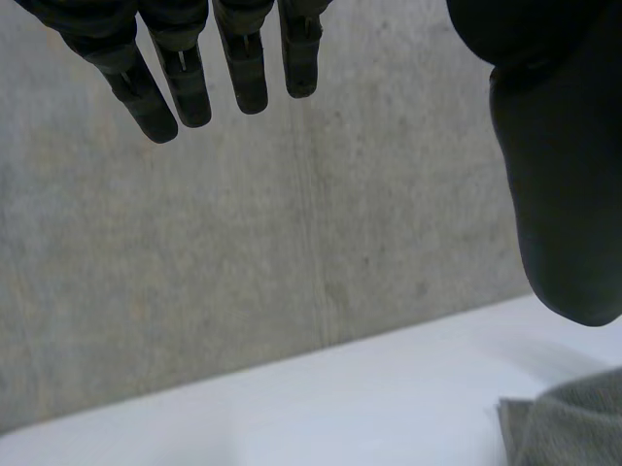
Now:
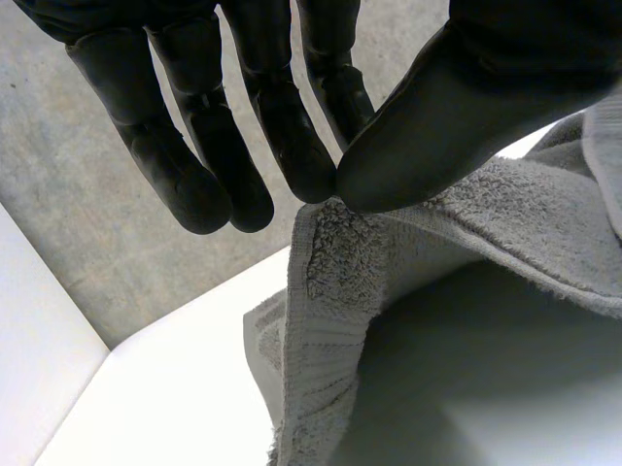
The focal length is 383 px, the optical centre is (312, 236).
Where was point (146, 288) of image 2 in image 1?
[56, 379]
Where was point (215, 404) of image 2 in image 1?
out of view
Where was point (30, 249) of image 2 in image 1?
out of view
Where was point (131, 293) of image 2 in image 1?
[35, 381]
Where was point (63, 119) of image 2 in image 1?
[36, 170]
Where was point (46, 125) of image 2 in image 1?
[13, 170]
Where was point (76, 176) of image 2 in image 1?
[25, 233]
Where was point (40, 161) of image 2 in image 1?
out of view
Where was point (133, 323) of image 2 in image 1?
[22, 417]
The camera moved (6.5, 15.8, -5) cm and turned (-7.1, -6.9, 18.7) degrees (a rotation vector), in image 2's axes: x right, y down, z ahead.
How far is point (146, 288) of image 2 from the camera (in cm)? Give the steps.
Same point in image 1: (56, 379)
Lens distortion: small
Without the rotation = (56, 379) rotated by (7.1, 6.9, -18.7) degrees = (172, 380)
Shift in y = 380 − 288 = 92 px
Pixels from centre = 380 − 236 = 144 px
Depth = (focal length × move down − pixels from centre × move ahead) ÷ shift = (383 × 15.8 − 144 × (-5)) ÷ 92 = (6051.4 − (-720)) ÷ 92 = 6771.4 ÷ 92 = 73.6 cm
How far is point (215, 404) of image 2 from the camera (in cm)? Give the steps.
Same point in image 1: out of view, so can't triangulate
Depth by eye ≈ 35.8 cm
